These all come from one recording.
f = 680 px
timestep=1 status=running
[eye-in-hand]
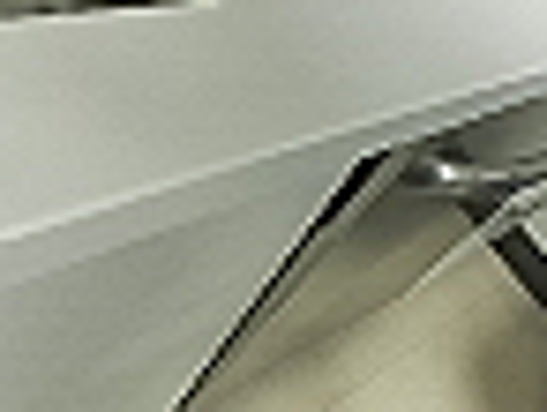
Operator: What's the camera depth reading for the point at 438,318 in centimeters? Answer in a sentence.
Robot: Seen from the camera, the point at 438,318 lies at a depth of 157.3cm.
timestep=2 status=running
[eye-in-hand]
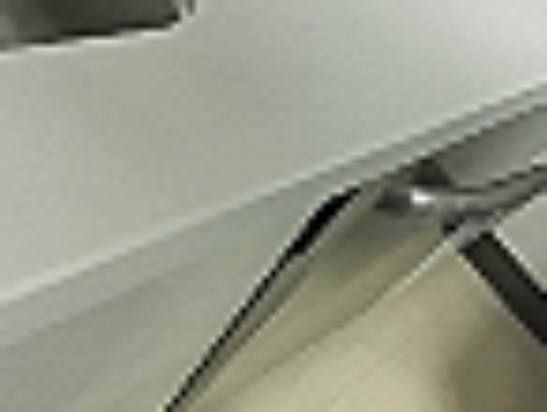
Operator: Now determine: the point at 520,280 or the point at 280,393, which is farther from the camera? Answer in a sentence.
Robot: Of the point at 520,280 and the point at 280,393, the one farther from the camera is the point at 520,280.
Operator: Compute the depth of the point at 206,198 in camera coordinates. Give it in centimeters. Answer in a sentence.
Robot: The point at 206,198 has a depth from the camera of 30.2cm.
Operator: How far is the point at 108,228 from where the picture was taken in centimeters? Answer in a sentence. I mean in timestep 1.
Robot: The point at 108,228 appears at a camera distance of 29.9cm.
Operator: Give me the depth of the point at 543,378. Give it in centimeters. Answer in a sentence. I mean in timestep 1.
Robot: The depth of the point at 543,378 is 158.8cm.
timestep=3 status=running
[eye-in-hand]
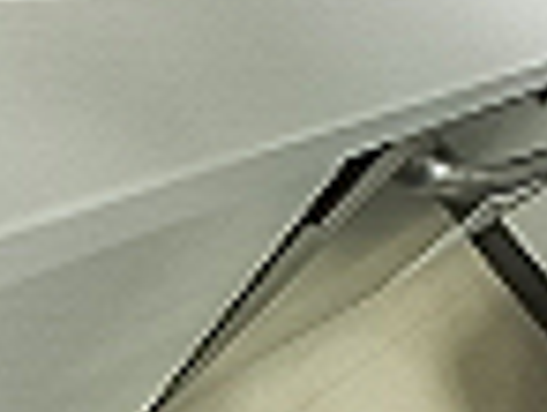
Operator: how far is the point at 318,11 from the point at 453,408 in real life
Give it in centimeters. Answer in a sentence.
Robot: Taking depth into account, the point at 453,408 and the point at 318,11 are 122.7cm apart.
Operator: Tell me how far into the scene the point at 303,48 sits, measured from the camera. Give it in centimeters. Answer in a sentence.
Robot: The camera is separated from the point at 303,48 by 37.2cm.
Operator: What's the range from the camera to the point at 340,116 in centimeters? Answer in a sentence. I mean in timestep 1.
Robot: The scene depth at the point at 340,116 is 38.5cm.
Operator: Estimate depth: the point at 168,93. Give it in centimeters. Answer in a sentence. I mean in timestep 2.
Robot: The camera's distance to the point at 168,93 comes out to 33.4cm.
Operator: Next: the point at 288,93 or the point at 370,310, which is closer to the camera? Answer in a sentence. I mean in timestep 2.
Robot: Of the point at 288,93 and the point at 370,310, nearest the camera position is the point at 288,93.
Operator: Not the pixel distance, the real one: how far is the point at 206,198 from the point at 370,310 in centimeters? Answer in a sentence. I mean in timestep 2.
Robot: A straight line from the point at 206,198 to the point at 370,310 would be 129.1cm long.
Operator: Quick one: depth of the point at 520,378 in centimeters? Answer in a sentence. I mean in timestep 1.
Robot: As far as I can tell, the point at 520,378 is 155.8cm from the camera.
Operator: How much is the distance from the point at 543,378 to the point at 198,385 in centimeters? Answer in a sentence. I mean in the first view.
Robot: Going straight from the point at 543,378 to the point at 198,385 covers 106.9cm.
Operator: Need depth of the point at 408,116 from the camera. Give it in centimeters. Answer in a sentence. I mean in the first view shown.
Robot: The range from the camera to the point at 408,116 is 42.4cm.
